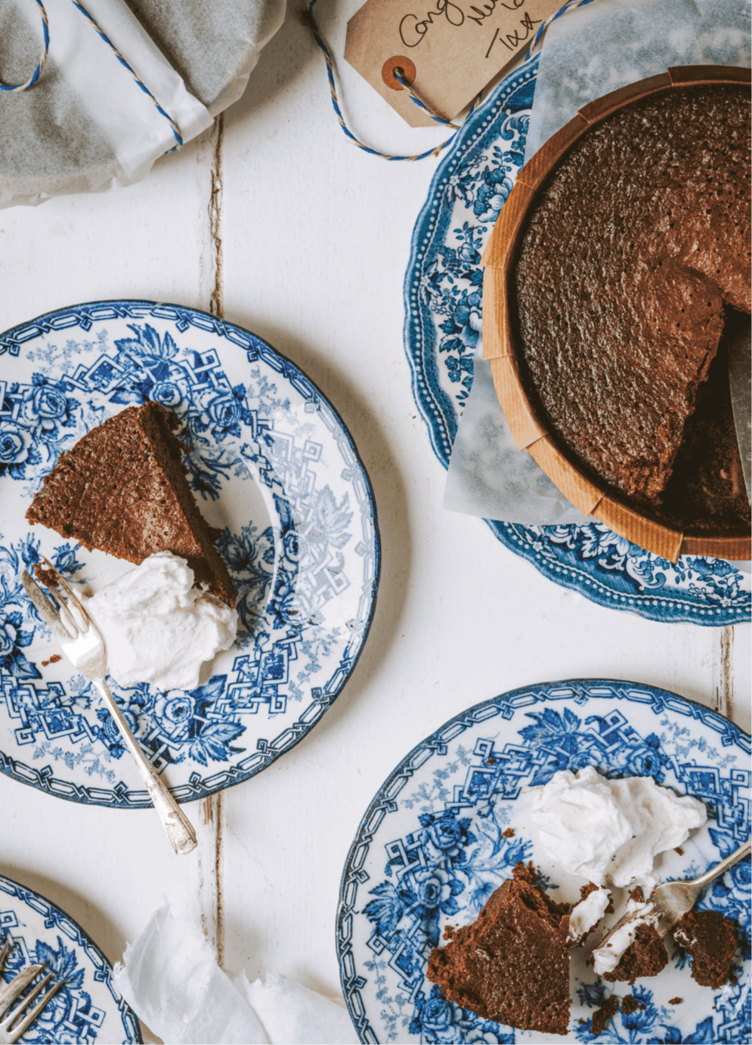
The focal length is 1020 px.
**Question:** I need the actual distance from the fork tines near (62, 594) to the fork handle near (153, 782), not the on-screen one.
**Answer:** 8.9 cm

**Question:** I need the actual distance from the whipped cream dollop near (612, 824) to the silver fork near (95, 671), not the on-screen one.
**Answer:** 22.3 cm

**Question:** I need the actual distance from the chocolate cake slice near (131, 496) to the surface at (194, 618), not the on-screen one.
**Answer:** 5.9 cm

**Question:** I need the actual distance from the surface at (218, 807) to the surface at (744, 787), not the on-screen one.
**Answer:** 22.4 cm

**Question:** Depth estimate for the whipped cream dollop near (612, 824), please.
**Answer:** 41.0 cm

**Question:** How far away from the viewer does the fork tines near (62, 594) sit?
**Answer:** 43.8 cm

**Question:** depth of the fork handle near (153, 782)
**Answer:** 43.2 cm

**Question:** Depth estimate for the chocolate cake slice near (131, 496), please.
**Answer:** 43.2 cm

